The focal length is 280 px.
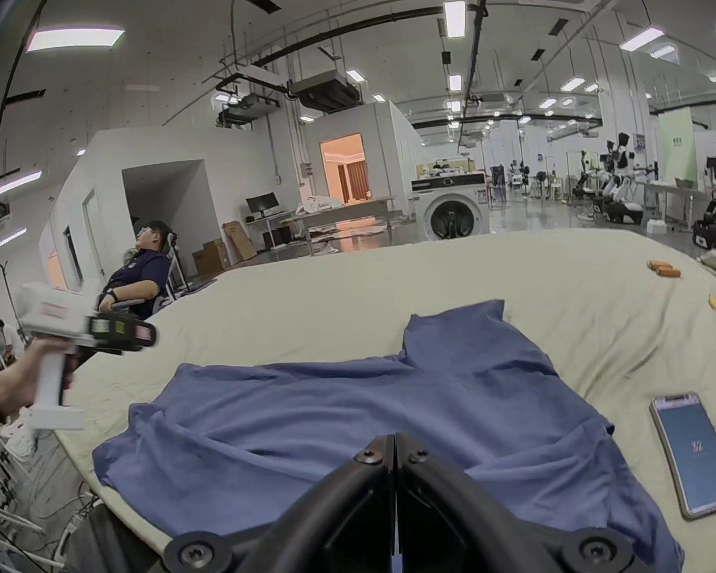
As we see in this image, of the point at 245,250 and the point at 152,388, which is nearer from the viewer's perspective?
the point at 152,388

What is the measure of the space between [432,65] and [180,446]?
9.562 metres

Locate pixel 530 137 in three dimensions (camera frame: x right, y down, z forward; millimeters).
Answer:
(4714, -4441, 6414)

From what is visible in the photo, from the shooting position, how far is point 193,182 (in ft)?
17.323

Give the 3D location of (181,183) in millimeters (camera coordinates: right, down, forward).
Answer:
(-3954, -2322, 5356)

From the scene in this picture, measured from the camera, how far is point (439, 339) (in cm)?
42.0

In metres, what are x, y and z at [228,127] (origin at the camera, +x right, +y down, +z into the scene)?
(-3.250, -3.881, 5.885)

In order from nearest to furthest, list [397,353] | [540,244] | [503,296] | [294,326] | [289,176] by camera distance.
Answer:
[397,353] → [503,296] → [294,326] → [540,244] → [289,176]

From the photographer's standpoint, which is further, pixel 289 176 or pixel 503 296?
pixel 289 176

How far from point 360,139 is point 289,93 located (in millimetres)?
2148

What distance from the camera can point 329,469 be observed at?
251mm

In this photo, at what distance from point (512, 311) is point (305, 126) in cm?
793.3

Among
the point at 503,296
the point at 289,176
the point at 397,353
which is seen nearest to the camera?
the point at 397,353

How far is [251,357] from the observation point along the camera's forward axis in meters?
0.522

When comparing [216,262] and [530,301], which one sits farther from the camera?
[216,262]

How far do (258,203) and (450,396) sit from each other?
6610 mm

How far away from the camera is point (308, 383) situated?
15.42 inches

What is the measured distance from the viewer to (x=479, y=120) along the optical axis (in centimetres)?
683.2

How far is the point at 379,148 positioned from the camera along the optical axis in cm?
664.3

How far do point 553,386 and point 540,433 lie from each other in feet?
0.220

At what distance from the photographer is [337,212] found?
92.14 inches

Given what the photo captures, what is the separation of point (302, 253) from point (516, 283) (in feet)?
15.802

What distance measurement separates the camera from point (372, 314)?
0.582m
